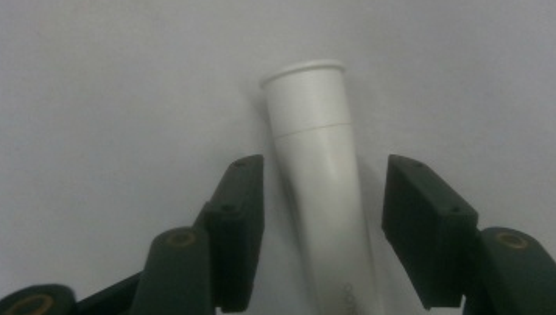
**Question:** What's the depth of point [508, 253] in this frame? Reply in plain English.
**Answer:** Along the camera's viewing axis, point [508, 253] is 6.0 centimeters out.

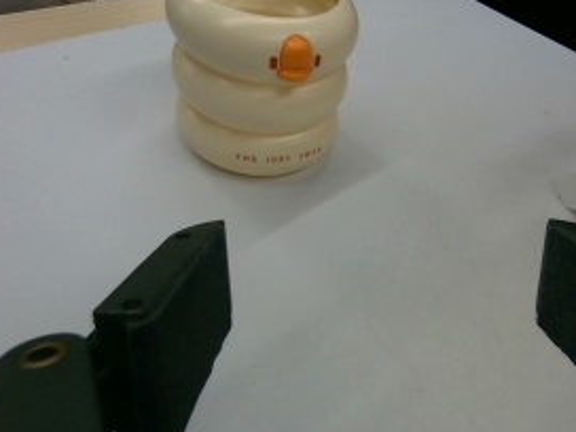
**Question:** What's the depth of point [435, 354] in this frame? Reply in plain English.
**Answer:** Along the camera's viewing axis, point [435, 354] is 21.8 centimeters out.

